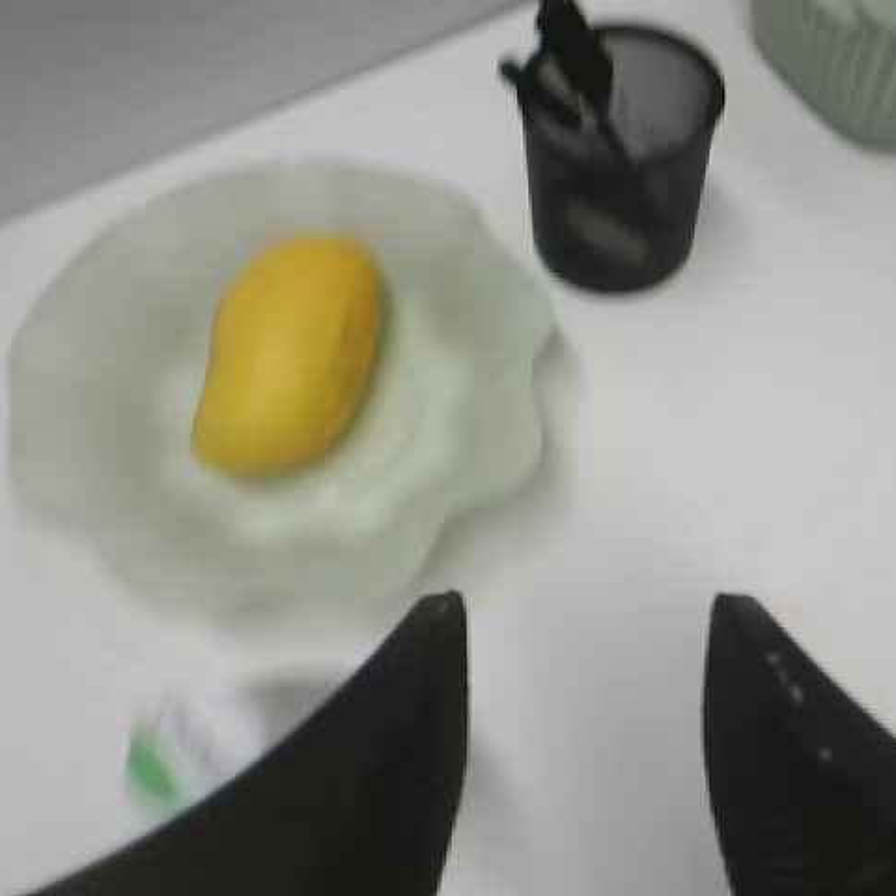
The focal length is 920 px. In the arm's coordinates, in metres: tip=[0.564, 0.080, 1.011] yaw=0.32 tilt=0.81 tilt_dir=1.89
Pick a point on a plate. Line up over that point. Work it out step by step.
Plate: at (77, 372)
Going straight down, the gripper lands at: (573, 796)
Gap right in the picture ≈ -0.199 m
Gap up in the picture ≈ 0.153 m
Picture right, in the arm's axes = (cos(yaw), sin(yaw)) = (cos(0.32), sin(0.32)) = (0.949, 0.315)
Picture up, in the arm's axes = (-sin(yaw), cos(yaw)) = (-0.315, 0.949)
Move = gap right * picture right + gap up * picture up = -0.199 * (0.949, 0.315) + 0.153 * (-0.315, 0.949) = (-0.237, 0.083) m
Target = tip + move = (0.564, 0.080) + (-0.237, 0.083) = (0.327, 0.163) m
Distance to move = sqrt((-0.237)^2 + 0.083^2) = 0.251 m
Lined up already (within 0.02 m)? 0.251 >= 0.02, so no
